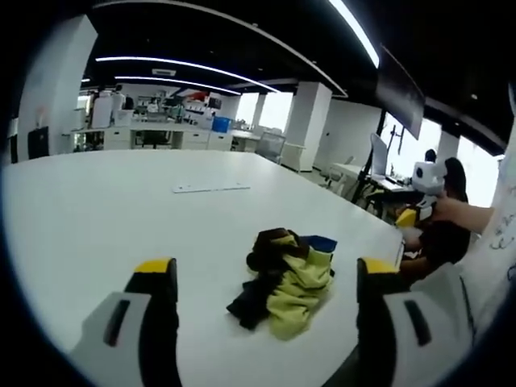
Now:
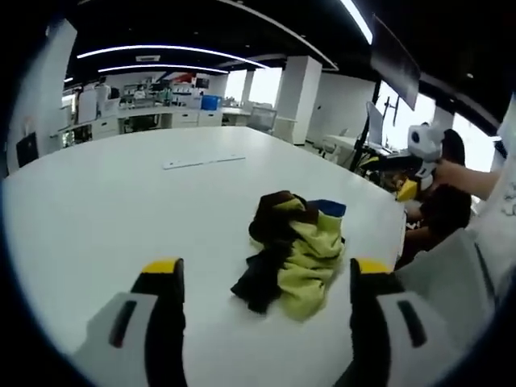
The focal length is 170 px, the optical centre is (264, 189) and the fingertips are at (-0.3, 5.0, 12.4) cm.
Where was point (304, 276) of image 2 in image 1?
[290, 302]
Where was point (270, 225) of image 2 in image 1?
[265, 257]
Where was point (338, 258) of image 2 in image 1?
[324, 288]
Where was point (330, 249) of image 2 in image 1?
[316, 281]
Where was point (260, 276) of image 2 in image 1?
[251, 299]
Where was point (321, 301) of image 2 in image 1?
[304, 324]
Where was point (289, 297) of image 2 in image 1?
[276, 318]
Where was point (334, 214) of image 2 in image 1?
[324, 249]
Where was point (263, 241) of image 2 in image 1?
[257, 270]
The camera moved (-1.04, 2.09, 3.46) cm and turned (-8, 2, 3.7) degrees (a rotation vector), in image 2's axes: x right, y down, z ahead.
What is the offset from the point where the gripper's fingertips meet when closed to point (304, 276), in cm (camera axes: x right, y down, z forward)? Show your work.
Same point in image 1: (290, 302)
Lens distortion: too large to triangulate
Depth ≈ 19.0 cm
Right of the camera ≈ 5.0 cm
Down from the camera ≈ 10.9 cm
Offset = (right, down, depth) - fingertips = (5.0, 10.9, 19.0) - (-0.3, 5.0, 12.4) = (5.3, 5.9, 6.6) cm
Between the fingers? no
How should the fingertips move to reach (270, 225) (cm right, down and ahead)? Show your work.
Same point in image 1: (265, 257)
Lens distortion: small
Corrected for the turn = (265, 257) rotated by (8, -2, -3.7) degrees = (263, 231)
Parallax in x = 263 - 270 = -7 px, too small to triangulate
Depth ≈ 23.8 cm
Right of the camera ≈ 0.7 cm
Down from the camera ≈ 5.2 cm
Offset = (right, down, depth) - fingertips = (0.7, 5.2, 23.8) - (-0.3, 5.0, 12.4) = (1.0, 0.2, 11.4) cm
Between the fingers? no
